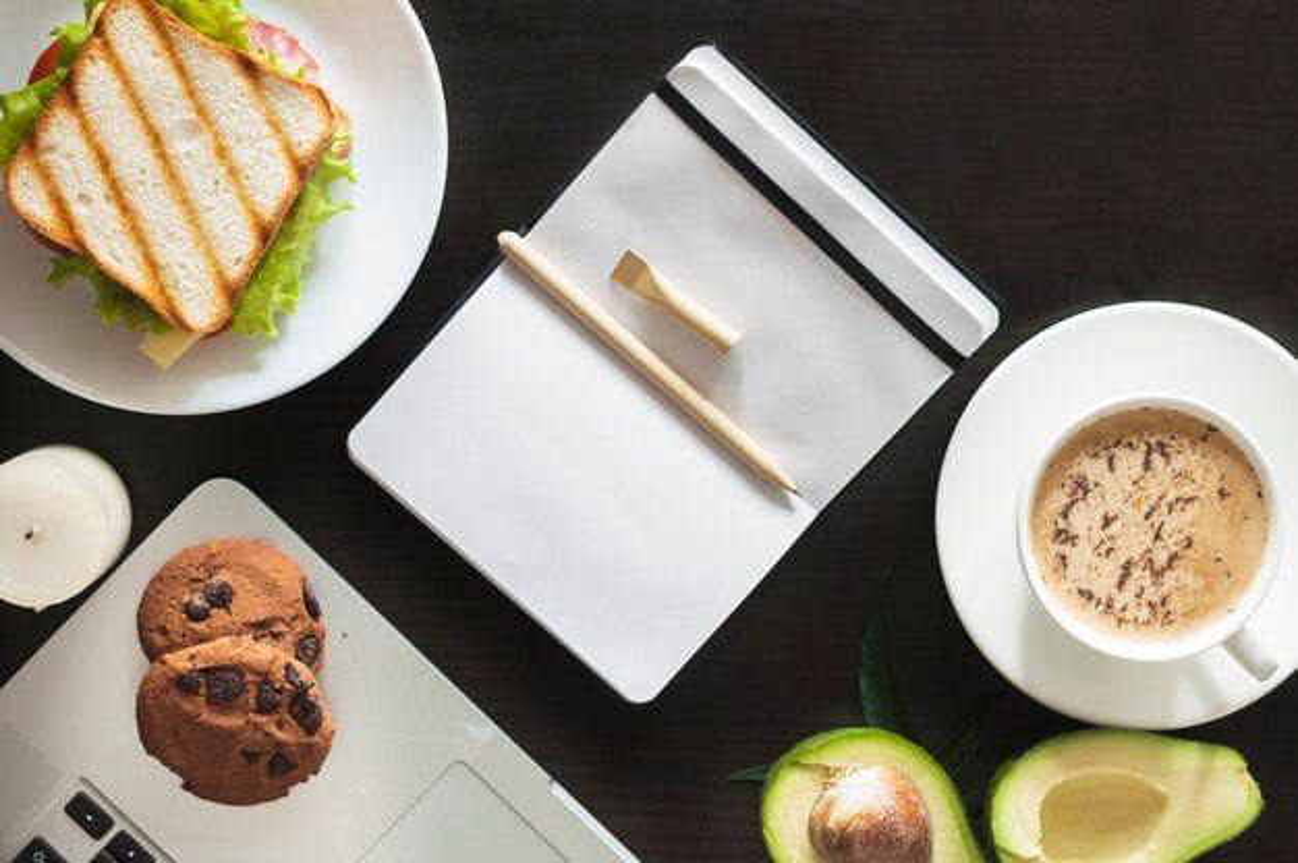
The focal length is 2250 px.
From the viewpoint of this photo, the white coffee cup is 79.1cm away.
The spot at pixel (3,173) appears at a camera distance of 80.6cm.
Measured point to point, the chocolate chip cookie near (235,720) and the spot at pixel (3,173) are 21.4cm apart.
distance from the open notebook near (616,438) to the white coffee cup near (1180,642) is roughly 21.3cm
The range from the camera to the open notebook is 82.1cm.
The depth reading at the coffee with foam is 80.0cm.
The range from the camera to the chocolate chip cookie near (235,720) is 81.8cm.
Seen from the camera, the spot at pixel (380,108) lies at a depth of 81.4cm.
